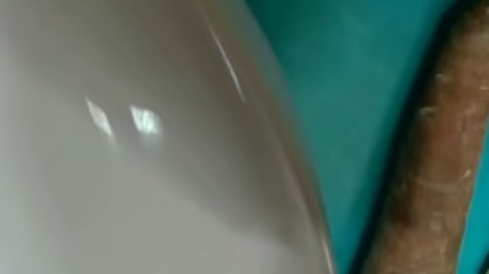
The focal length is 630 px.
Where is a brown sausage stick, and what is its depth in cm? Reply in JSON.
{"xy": [410, 263], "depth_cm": 15.4}
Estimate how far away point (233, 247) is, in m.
0.115
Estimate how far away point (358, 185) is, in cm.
16.7
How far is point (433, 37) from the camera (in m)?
0.144
